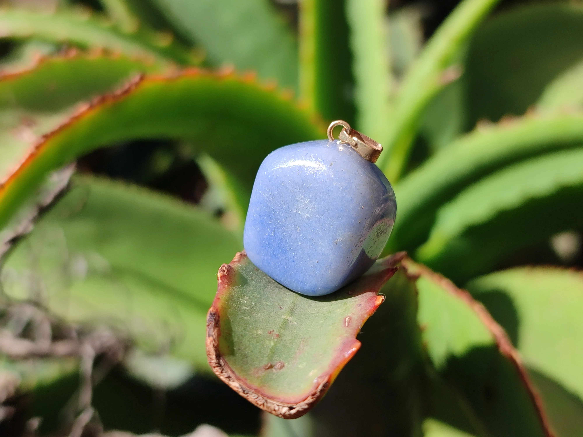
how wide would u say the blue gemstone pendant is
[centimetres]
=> approx. 2.1 centimeters
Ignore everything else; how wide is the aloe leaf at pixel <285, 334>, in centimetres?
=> approx. 2.5 centimeters
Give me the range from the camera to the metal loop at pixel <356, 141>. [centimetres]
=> approx. 10.4 centimeters
